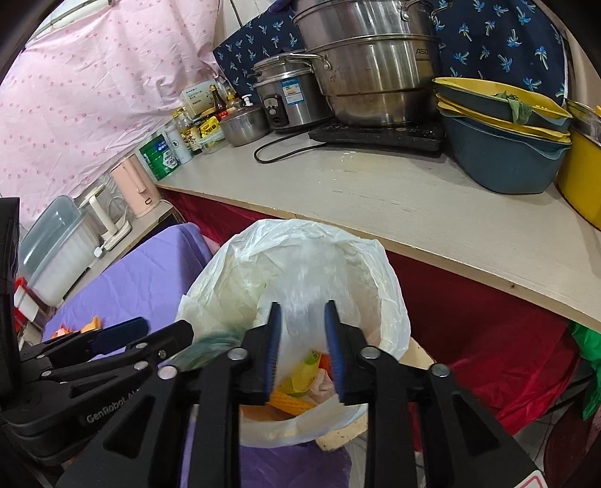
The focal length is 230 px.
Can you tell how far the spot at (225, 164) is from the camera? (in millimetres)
628
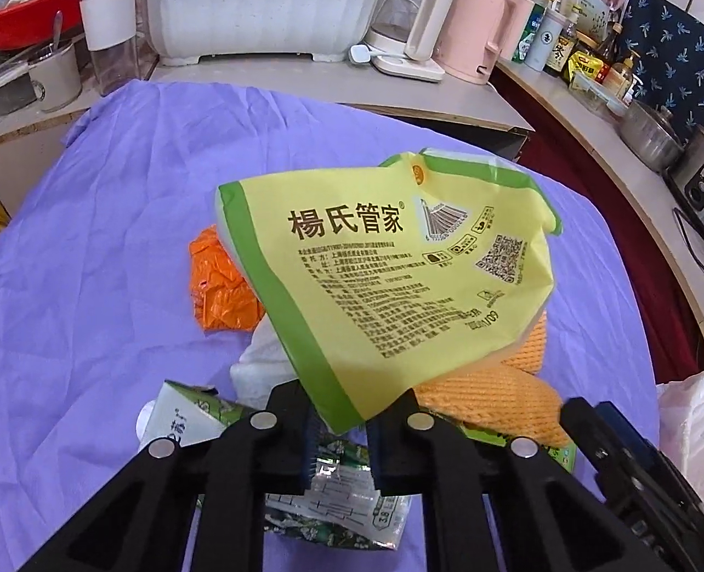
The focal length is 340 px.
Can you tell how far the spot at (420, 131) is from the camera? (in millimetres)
360
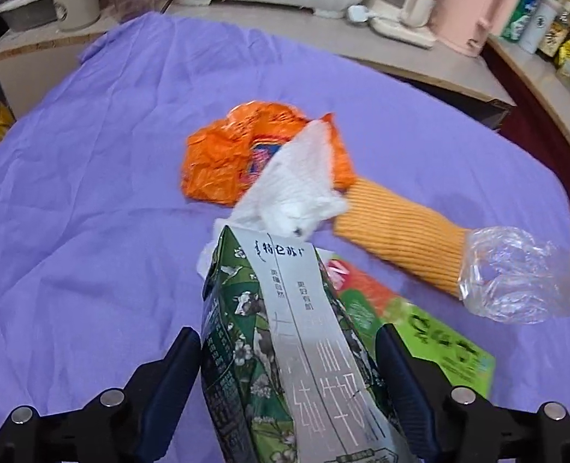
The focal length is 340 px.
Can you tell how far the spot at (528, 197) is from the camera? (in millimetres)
345
